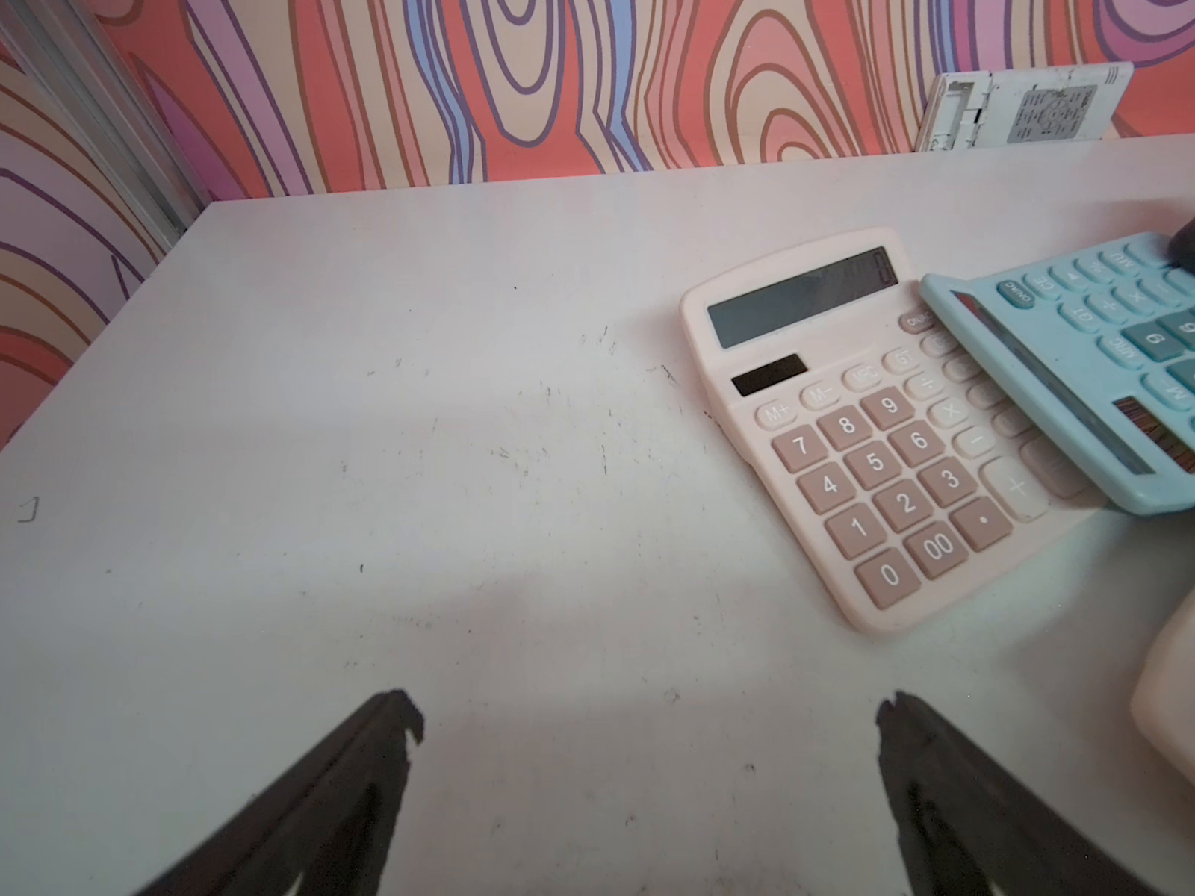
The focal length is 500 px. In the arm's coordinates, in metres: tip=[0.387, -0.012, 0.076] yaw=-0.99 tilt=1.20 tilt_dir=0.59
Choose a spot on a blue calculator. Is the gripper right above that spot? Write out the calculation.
Blue calculator: pixel (1172, 384)
Spot straight below the gripper: (643, 790)
Offset right in the picture ≈ 0.210 m
Offset up in the picture ≈ 0.119 m
Picture right, in the arm's axes = (cos(yaw), sin(yaw)) = (cos(-0.99), sin(-0.99)) = (0.549, -0.836)
Picture up, in the arm's axes = (-sin(yaw), cos(yaw)) = (0.836, 0.549)
Move = offset right × picture right + offset up × picture up = 0.210 × (0.549, -0.836) + 0.119 × (0.836, 0.549) = (0.215, -0.110) m
New position = tip + move = (0.387, -0.012) + (0.215, -0.110) = (0.602, -0.122) m
Length of the move = √(0.215² + (-0.110)²) = 0.242 m
Lined up (within 0.02 m)? 0.242 ≥ 0.02, so no
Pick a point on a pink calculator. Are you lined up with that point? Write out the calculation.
Pink calculator: pixel (918, 483)
Spot straight below the gripper: (643, 790)
Offset right in the picture ≈ 0.103 m
Offset up in the picture ≈ 0.086 m
Picture right, in the arm's axes = (cos(yaw), sin(yaw)) = (cos(-0.99), sin(-0.99)) = (0.549, -0.836)
Picture up, in the arm's axes = (-sin(yaw), cos(yaw)) = (0.836, 0.549)
Move = offset right × picture right + offset up × picture up = 0.103 × (0.549, -0.836) + 0.086 × (0.836, 0.549) = (0.128, -0.039) m
New position = tip + move = (0.387, -0.012) + (0.128, -0.039) = (0.515, -0.051) m
Length of the move = √(0.128² + (-0.039)²) = 0.134 m
Lined up (within 0.02 m)? 0.134 ≥ 0.02, so no
